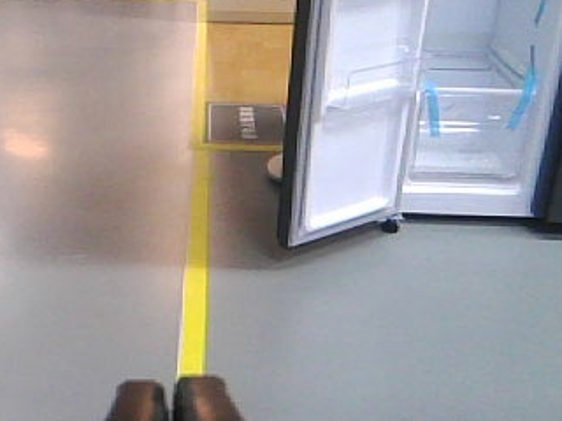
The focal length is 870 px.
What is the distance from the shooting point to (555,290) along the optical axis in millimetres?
2101

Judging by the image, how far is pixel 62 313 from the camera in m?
1.851

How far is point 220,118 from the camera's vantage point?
10.255 ft

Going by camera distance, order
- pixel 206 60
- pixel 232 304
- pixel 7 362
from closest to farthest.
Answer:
pixel 7 362 → pixel 232 304 → pixel 206 60

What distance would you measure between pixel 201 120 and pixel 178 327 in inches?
54.64

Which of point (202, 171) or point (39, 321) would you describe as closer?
point (39, 321)

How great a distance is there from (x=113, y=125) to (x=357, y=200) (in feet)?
3.708

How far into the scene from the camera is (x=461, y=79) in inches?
103.06

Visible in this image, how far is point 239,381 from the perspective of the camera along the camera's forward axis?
1.675 m

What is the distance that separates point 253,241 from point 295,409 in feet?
2.270

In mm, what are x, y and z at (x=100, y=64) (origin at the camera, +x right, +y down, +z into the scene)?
(-775, -637, 3712)

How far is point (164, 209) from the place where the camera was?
7.831ft

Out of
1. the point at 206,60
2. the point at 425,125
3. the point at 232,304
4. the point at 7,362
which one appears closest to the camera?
the point at 7,362

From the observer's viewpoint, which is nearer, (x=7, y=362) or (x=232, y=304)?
(x=7, y=362)

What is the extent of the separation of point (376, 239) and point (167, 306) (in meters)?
0.637

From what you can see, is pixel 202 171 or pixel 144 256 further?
pixel 202 171

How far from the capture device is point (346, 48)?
6.443 ft

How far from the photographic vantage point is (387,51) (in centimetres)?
206.3

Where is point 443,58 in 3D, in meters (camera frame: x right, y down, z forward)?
(0.476, -0.451, 2.694)

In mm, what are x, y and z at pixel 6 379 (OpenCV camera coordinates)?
(-526, 327, 1618)

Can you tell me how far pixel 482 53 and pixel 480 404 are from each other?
132.8 centimetres

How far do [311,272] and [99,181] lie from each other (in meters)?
0.782

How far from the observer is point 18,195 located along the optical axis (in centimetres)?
240.4
